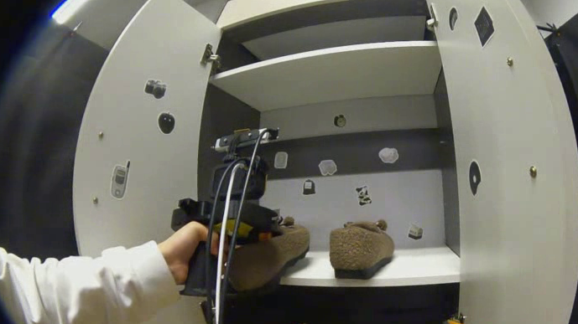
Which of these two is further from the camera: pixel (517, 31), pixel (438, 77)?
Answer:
pixel (438, 77)
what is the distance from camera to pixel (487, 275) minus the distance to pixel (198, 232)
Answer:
-4.3 inches
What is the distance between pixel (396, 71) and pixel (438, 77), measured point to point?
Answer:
4.1 inches
